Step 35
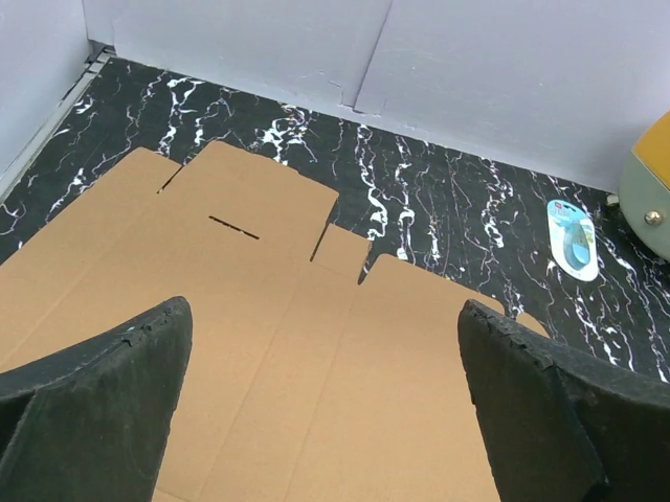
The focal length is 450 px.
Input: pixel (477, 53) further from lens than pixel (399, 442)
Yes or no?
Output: yes
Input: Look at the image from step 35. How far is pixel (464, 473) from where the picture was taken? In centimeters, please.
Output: Pixel (464, 473) sits about 39.3 centimetres away.
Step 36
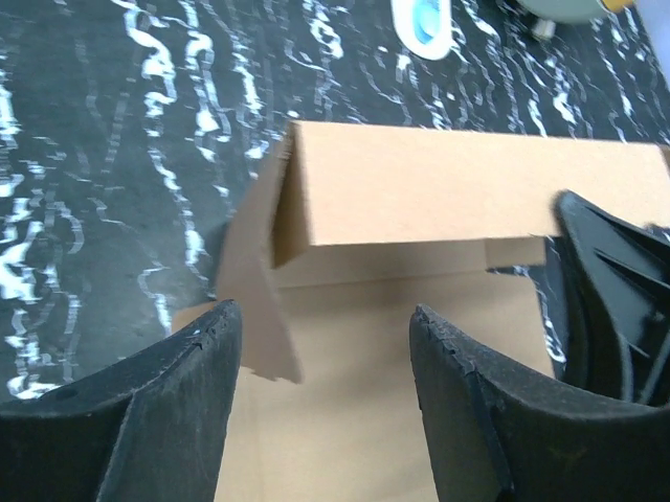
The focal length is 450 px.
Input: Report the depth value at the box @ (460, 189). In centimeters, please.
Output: That's 23.4 centimetres.
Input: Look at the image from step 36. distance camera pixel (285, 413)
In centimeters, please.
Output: That's 35.8 centimetres.
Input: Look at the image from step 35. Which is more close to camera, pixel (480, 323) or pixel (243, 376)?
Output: Closer: pixel (480, 323)
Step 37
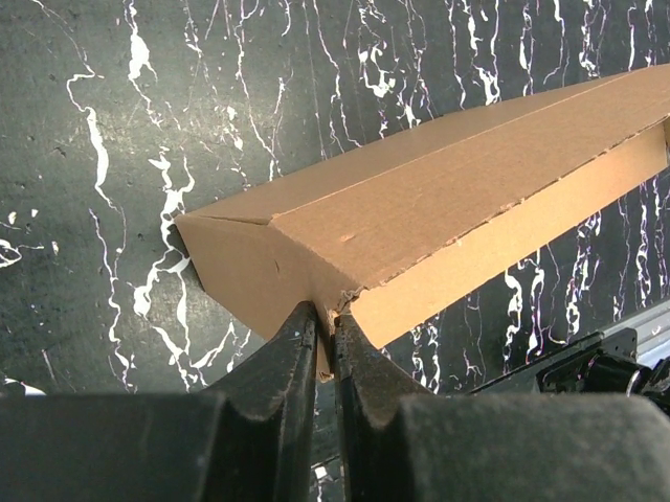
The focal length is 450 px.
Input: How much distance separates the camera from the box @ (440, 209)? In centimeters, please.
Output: Estimated at 15.3 centimetres.
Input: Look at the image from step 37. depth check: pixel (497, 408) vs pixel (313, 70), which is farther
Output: My answer is pixel (313, 70).
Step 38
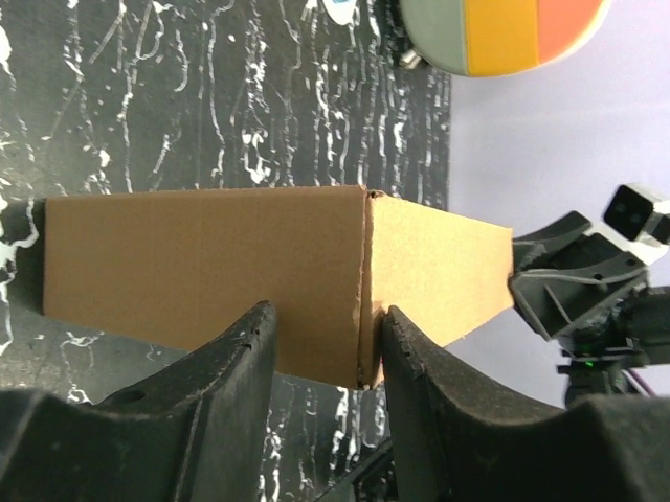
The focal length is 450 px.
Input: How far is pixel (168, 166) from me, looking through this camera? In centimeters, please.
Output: The depth is 29.1 centimetres.
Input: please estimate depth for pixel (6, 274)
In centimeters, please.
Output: Maybe 21.1 centimetres.
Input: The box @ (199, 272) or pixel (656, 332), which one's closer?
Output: The box @ (199, 272) is closer to the camera.
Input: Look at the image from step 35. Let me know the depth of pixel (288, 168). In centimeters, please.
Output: Maybe 58.3 centimetres.
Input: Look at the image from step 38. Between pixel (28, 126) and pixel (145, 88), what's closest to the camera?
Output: Looks like pixel (28, 126).
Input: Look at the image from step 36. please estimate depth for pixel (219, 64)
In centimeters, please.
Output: Maybe 40.2 centimetres.
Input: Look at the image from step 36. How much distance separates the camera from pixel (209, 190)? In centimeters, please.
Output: 37.5 centimetres or so.
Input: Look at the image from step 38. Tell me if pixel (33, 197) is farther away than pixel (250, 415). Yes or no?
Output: yes
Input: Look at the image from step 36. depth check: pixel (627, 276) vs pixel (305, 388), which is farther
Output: Pixel (305, 388) is the more distant one.
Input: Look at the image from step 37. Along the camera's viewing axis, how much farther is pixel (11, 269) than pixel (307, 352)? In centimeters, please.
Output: Around 16.8 centimetres deeper.
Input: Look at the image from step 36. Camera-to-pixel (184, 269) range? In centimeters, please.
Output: Roughly 35.4 centimetres.
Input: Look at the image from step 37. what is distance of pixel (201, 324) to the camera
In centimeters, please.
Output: Estimated at 33.3 centimetres.
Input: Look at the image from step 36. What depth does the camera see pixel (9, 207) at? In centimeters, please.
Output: 31.6 centimetres.
